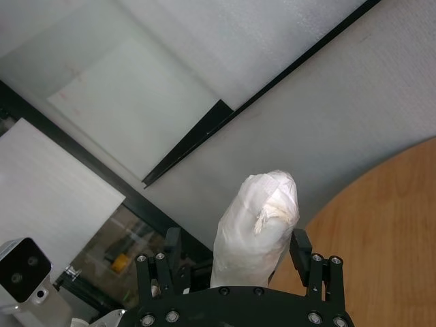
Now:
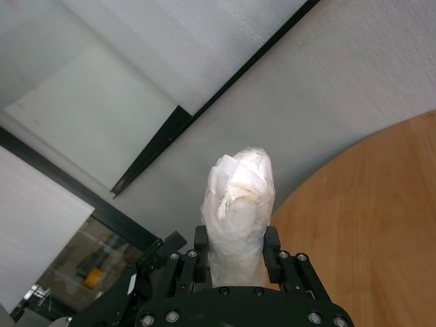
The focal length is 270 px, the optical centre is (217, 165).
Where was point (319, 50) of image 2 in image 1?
[382, 45]
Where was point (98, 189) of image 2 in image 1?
[130, 179]
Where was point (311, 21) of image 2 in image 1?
[377, 13]
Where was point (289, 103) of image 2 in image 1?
[340, 100]
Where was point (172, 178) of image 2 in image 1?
[205, 171]
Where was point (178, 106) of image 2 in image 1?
[220, 100]
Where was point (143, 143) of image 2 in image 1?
[179, 136]
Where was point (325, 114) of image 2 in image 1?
[379, 114]
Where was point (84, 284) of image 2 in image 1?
[112, 268]
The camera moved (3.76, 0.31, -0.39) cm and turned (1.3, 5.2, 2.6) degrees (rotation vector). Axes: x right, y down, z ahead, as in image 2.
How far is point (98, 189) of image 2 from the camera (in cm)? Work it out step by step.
Match in image 1: (130, 179)
Lens distortion: small
Corrected for the turn = (130, 179) rotated by (-1.3, -5.2, -2.6) degrees = (103, 190)
Disparity in x = 103 - 98 = 5 px, too small to triangulate
Depth by eye: about 194.5 cm
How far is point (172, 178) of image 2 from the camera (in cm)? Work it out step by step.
Match in image 1: (205, 171)
Lens distortion: small
Corrected for the turn = (205, 171) rotated by (-1.3, -5.2, -2.6) degrees = (181, 178)
Disparity in x = 181 - 172 = 9 px, too small to triangulate
Depth by eye: about 109.9 cm
